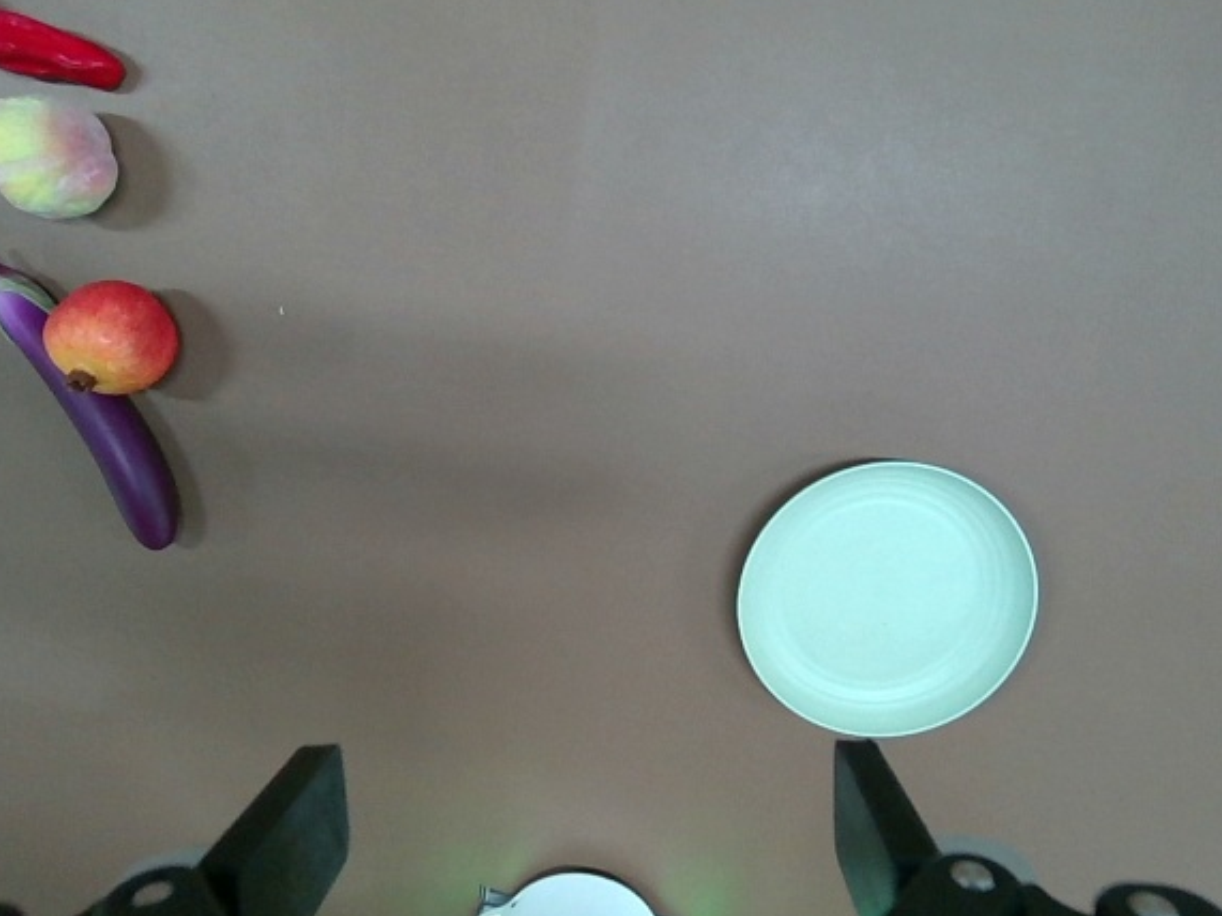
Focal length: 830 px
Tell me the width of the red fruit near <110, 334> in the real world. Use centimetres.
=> 7.9 centimetres.
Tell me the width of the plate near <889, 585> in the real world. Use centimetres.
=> 22.3 centimetres.
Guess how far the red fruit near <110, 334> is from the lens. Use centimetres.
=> 56.3 centimetres.
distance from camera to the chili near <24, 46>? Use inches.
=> 21.5 inches.
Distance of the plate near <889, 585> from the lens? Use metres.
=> 0.637 metres.
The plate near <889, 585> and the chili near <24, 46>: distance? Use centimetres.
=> 71.3 centimetres.
